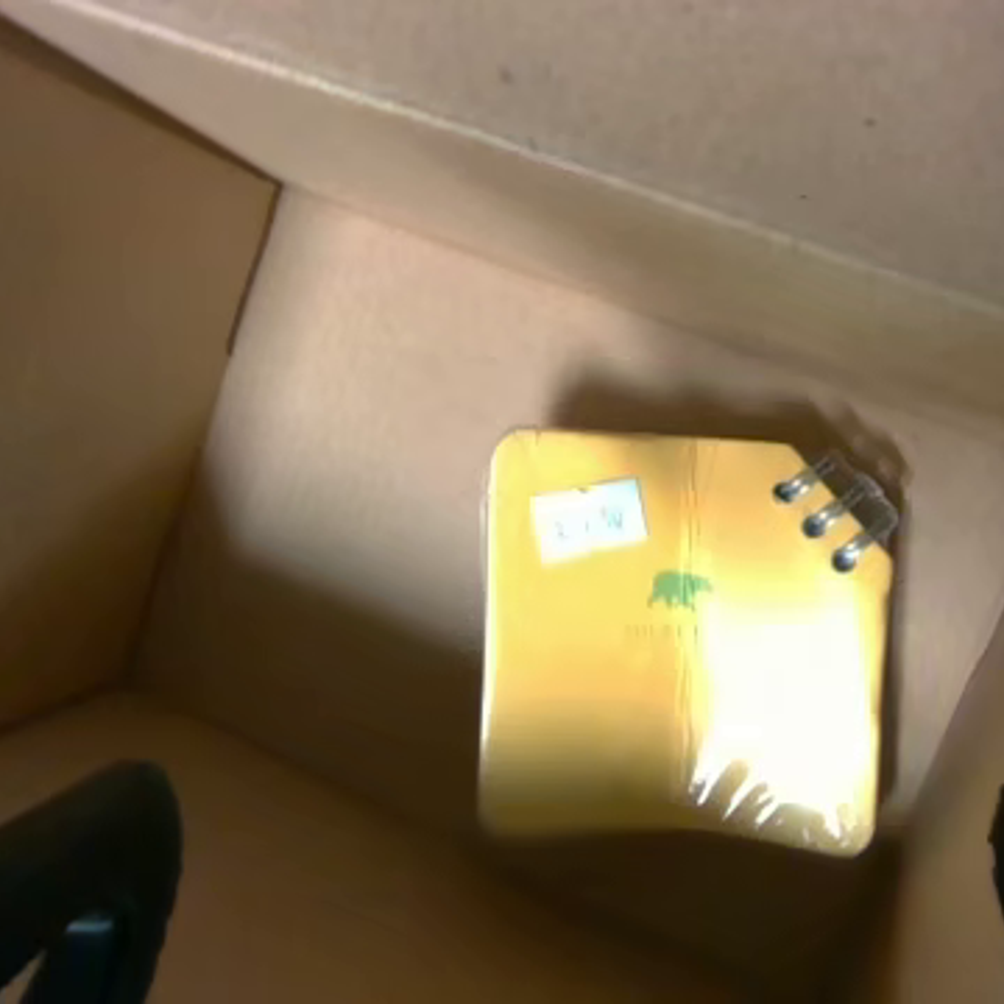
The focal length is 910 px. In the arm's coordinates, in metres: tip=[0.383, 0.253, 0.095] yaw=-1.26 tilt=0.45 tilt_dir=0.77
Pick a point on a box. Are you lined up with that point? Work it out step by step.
Box: at (185, 297)
Spot straight below the gripper: (667, 669)
Gap right in the picture ≈ -0.103 m
Gap up in the picture ≈ 0.075 m
Picture right, in the arm's axes = (cos(yaw), sin(yaw)) = (cos(-1.26), sin(-1.26)) = (0.306, -0.952)
Picture up, in the arm's axes = (-sin(yaw), cos(yaw)) = (0.952, 0.306)
Move = gap right * picture right + gap up * picture up = -0.103 * (0.306, -0.952) + 0.075 * (0.952, 0.306) = (0.040, 0.121) m
Target = tip + move = (0.383, 0.253) + (0.040, 0.121) = (0.423, 0.374) m
Distance to move = sqrt(0.040^2 + 0.121^2) = 0.127 m
Lined up (within 0.02 m)? 0.127 >= 0.02, so no
